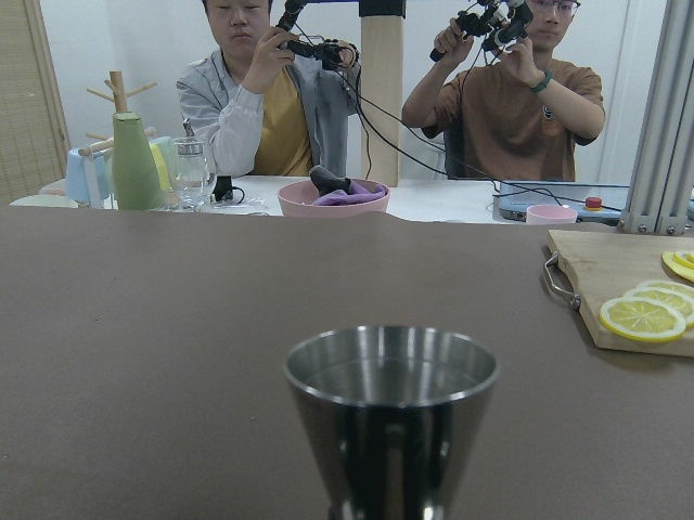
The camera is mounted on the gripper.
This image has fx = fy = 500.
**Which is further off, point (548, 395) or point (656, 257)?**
point (656, 257)

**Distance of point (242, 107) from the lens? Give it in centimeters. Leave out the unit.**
131.8

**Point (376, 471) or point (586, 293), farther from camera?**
point (586, 293)

